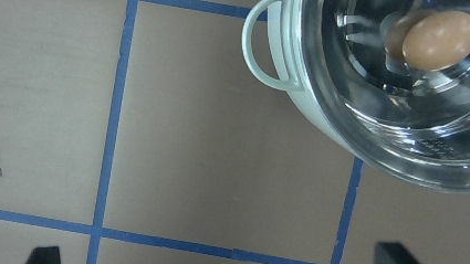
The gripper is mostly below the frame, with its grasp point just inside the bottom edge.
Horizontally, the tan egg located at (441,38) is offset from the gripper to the right.
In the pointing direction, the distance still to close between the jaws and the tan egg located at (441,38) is 24.4 cm.
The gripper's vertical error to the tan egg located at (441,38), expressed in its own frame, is 5.9 cm up.
